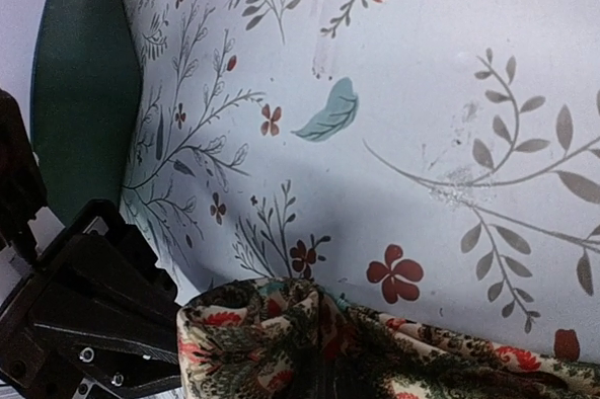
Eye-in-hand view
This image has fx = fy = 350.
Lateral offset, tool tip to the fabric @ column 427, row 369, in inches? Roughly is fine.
It comes to 1 inch right.
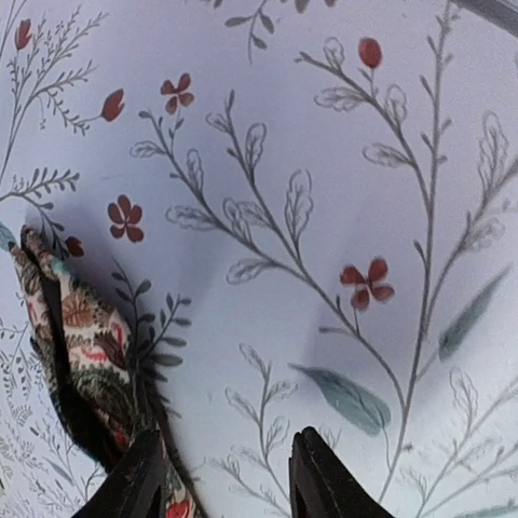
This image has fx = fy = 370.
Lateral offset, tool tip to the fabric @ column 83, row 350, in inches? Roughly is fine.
It comes to 2 inches left.
